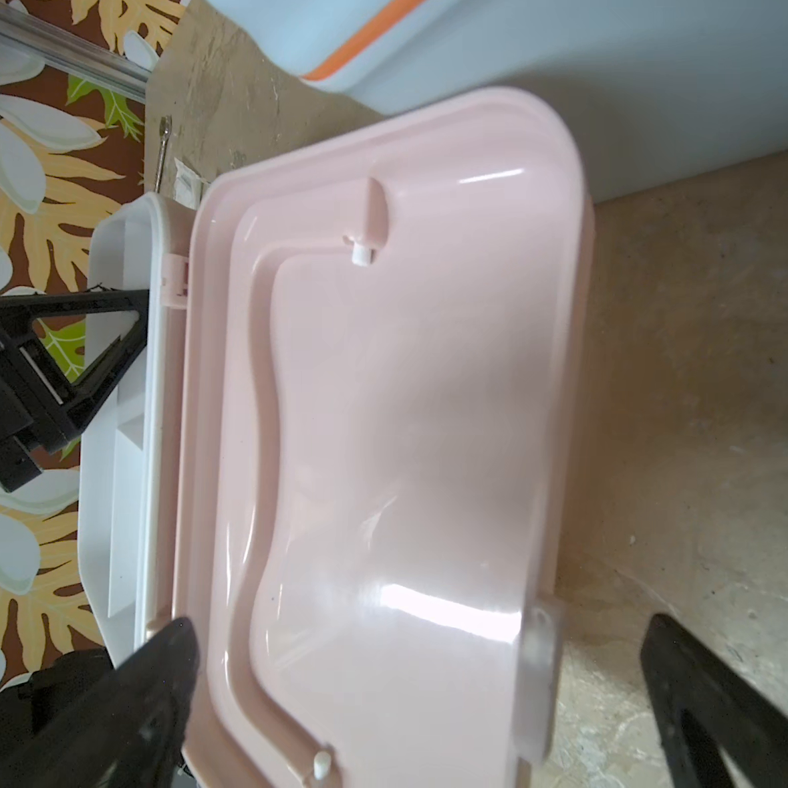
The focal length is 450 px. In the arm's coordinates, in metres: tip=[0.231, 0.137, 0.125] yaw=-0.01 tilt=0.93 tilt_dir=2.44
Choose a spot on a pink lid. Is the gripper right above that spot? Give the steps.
Pink lid: pixel (389, 274)
Spot straight below the gripper: (487, 610)
Offset right in the picture ~ -0.024 m
Offset up in the picture ~ 0.083 m
Picture right, in the arm's axes = (cos(yaw), sin(yaw)) = (cos(-0.01), sin(-0.01)) = (1.000, -0.010)
Picture up, in the arm's axes = (-sin(yaw), cos(yaw)) = (0.010, 1.000)
Move = offset right * picture right + offset up * picture up = -0.024 * (1.000, -0.010) + 0.083 * (0.010, 1.000) = (-0.023, 0.083) m
New position = tip + move = (0.231, 0.137) + (-0.023, 0.083) = (0.208, 0.220) m
Distance to move = sqrt((-0.023)**2 + 0.083**2) = 0.086 m
Lined up (within 0.02 m)? 0.086 >= 0.02, so no
